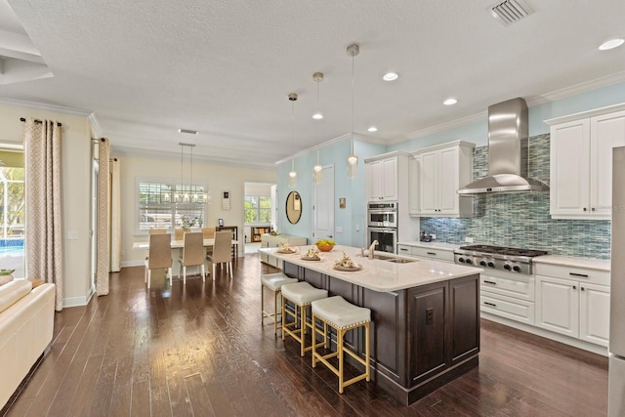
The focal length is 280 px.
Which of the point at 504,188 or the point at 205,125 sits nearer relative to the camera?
the point at 504,188

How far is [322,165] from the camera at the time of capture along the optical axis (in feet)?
20.1

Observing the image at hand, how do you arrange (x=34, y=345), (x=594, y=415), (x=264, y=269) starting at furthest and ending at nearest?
(x=264, y=269)
(x=34, y=345)
(x=594, y=415)

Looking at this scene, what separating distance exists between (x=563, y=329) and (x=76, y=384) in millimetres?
4593

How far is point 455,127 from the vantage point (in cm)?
459

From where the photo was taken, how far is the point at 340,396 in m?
2.13

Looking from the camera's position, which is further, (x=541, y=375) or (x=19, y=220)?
(x=19, y=220)

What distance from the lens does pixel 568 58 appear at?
2.65 metres

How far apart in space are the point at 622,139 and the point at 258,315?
14.6ft

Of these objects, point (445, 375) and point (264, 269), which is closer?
point (445, 375)

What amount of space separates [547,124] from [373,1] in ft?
9.11

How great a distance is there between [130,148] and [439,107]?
268 inches

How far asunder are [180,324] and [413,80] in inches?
157

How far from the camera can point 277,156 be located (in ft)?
25.2

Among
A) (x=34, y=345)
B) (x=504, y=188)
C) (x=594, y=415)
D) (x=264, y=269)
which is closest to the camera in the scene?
(x=594, y=415)

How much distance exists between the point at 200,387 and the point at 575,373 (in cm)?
318

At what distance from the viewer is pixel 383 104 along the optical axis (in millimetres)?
3836

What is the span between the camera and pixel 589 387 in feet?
7.36

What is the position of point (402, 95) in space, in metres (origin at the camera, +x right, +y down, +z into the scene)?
(1.14, -1.43, 3.55)

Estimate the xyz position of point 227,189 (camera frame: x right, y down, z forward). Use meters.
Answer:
(-2.56, -0.56, 8.44)

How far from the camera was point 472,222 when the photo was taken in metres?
4.34

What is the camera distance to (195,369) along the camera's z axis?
8.14 feet

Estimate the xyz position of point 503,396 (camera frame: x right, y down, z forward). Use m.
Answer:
(1.45, 1.43, 2.14)
